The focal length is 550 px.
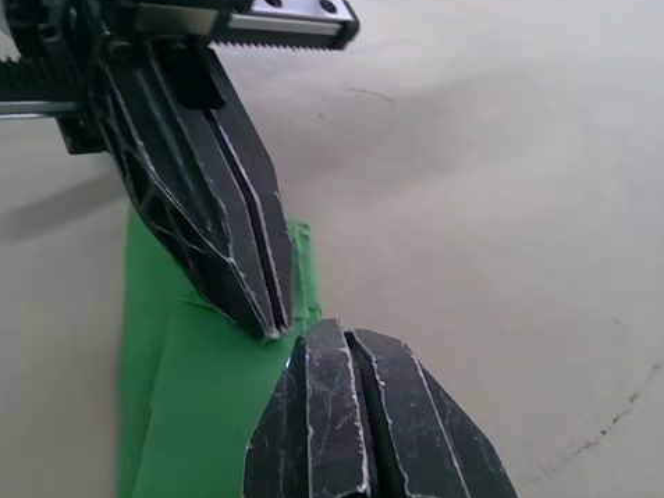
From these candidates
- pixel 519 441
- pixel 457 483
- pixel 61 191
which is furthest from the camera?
pixel 61 191

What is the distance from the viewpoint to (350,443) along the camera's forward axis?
0.204ft

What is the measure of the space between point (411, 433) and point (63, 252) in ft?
0.380

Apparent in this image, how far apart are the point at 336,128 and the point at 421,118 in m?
0.032

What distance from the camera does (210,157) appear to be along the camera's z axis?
4.58 inches

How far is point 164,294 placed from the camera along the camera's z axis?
0.131 m

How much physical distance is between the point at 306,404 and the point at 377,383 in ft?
0.035

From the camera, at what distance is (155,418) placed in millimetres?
108

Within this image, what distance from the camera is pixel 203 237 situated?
10.9 cm

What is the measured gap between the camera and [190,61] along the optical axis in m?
0.131

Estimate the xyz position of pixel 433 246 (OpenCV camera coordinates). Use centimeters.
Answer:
(2.8, 0.0, 15.3)

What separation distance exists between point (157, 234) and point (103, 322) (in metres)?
0.028

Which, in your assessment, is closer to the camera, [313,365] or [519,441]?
[313,365]

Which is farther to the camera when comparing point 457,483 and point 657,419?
point 657,419

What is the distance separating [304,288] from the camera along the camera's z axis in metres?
0.134

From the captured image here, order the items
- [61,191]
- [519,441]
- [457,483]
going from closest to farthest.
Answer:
[457,483] → [519,441] → [61,191]

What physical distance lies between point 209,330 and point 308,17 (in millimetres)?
86

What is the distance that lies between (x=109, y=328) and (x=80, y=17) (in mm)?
70

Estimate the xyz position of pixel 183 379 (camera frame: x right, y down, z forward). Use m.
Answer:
(-0.032, 0.028, 0.115)

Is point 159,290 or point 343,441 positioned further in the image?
point 159,290

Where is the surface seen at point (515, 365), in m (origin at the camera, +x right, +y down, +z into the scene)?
(0.043, 0.027, 0.129)

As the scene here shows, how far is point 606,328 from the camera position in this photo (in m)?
0.141

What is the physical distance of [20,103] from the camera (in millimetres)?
125
